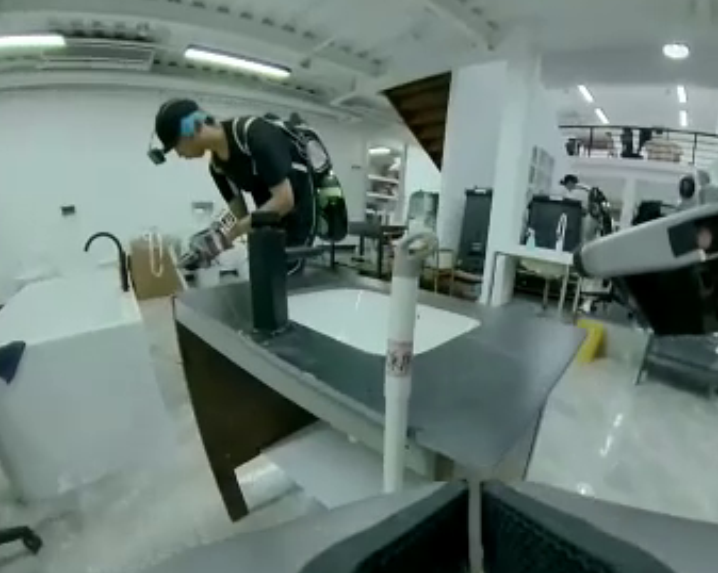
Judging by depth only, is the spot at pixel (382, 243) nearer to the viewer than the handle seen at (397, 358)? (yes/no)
no
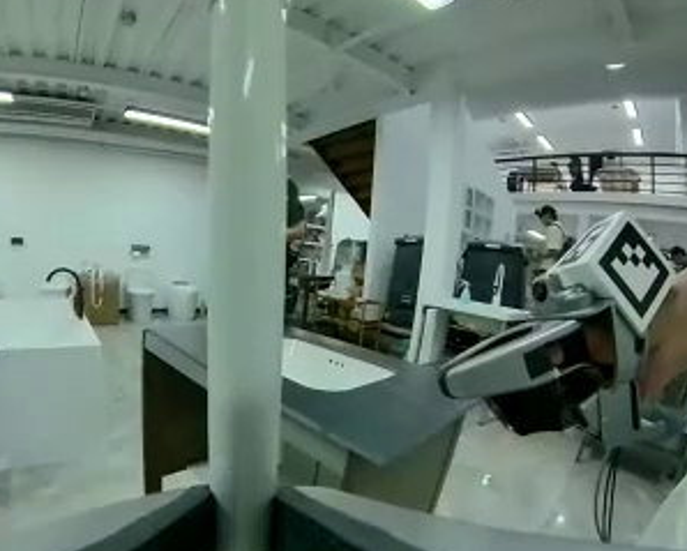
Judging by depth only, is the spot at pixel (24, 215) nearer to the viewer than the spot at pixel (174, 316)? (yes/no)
yes
